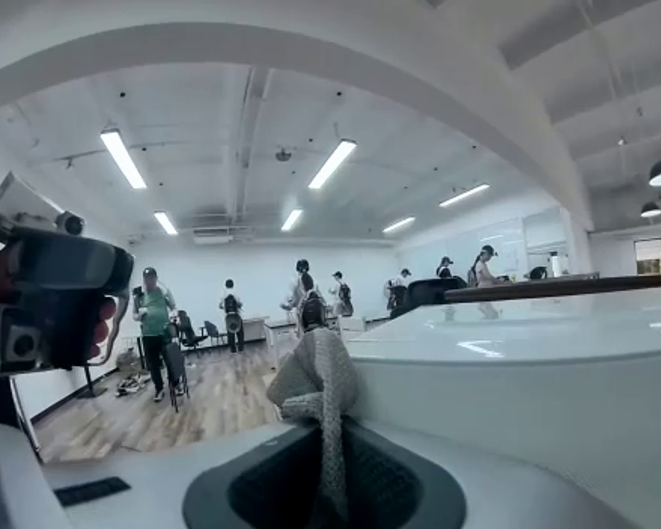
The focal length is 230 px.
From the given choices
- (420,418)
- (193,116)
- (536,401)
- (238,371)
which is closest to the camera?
(536,401)

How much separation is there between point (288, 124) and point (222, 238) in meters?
3.408

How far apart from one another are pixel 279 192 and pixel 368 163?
2.007 m

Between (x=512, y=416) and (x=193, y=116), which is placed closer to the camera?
(x=512, y=416)

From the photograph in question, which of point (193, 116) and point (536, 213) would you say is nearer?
point (193, 116)

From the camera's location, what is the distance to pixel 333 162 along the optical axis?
9.931ft

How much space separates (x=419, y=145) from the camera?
392.2 cm

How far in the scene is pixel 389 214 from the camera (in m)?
6.090

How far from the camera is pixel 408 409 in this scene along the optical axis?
10.3 cm

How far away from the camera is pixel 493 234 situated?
4.595m

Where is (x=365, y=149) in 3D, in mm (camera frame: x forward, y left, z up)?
(4018, -608, 2081)

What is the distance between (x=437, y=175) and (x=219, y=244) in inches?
215.63

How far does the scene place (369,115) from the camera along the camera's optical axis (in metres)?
3.204

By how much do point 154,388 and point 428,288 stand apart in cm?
403.5

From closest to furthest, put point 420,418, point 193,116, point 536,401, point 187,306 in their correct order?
point 536,401
point 420,418
point 193,116
point 187,306

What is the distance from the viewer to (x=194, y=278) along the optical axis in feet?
17.506

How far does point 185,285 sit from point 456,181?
6.955 meters

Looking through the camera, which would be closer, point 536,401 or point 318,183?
point 536,401

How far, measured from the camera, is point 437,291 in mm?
1164

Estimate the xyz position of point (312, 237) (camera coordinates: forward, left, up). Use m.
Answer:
(5.876, 0.459, 0.695)

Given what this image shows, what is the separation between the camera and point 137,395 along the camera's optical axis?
2397 millimetres

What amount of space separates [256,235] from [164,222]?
221.9 centimetres

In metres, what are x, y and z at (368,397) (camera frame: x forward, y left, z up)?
(0.117, -0.022, -0.076)
